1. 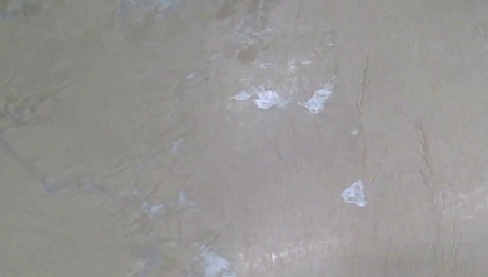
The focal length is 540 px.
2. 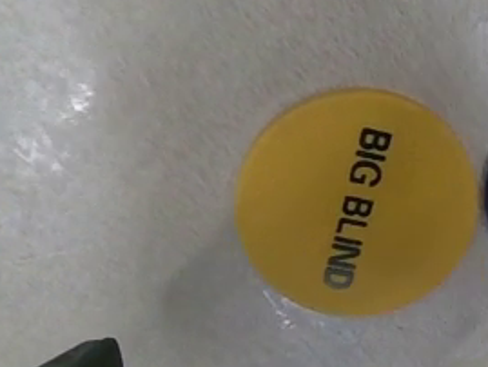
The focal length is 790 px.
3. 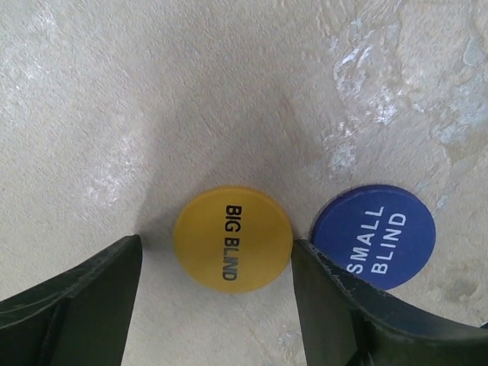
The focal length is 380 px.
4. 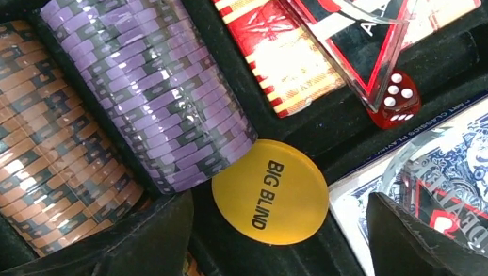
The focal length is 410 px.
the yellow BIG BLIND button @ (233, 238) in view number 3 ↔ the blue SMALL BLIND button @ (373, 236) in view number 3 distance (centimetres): 5.5
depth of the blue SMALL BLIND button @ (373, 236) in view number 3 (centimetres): 14.7
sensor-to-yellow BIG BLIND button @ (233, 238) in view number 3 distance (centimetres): 14.5
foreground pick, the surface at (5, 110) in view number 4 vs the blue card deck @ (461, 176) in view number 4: surface at (5, 110) in view number 4
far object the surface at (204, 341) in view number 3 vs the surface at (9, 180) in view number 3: surface at (204, 341) in view number 3
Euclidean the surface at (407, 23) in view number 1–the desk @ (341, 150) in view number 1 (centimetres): 9.8
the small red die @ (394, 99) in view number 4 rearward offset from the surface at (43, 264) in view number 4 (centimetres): 6.4
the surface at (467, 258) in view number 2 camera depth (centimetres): 15.8
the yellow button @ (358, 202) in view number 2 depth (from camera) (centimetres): 15.2
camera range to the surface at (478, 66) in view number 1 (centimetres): 34.7
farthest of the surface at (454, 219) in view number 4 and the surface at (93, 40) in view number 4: surface at (454, 219) in view number 4
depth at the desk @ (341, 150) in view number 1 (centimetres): 36.6
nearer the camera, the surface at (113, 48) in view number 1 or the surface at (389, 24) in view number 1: surface at (389, 24) in view number 1
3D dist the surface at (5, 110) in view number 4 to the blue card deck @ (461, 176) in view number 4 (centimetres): 16.2
